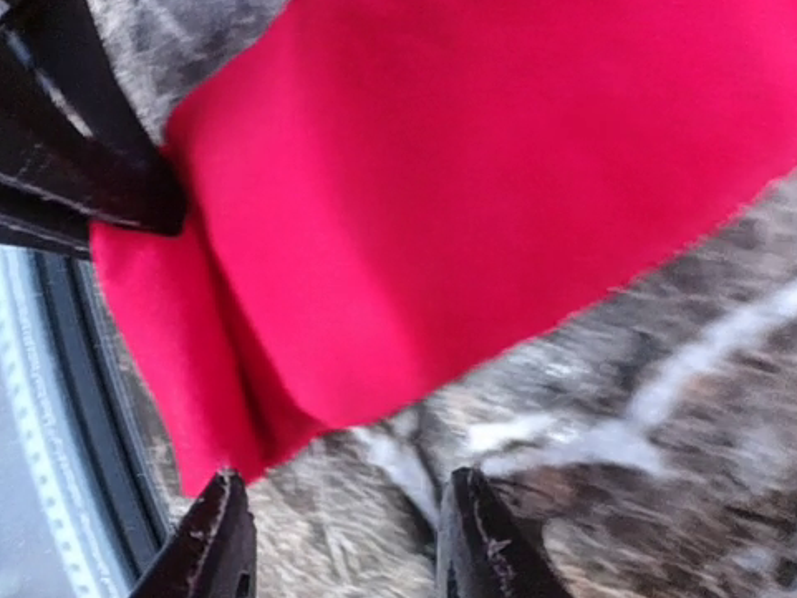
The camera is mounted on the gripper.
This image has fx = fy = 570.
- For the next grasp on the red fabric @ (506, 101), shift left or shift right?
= right
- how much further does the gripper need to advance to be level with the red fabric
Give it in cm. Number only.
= 2.9
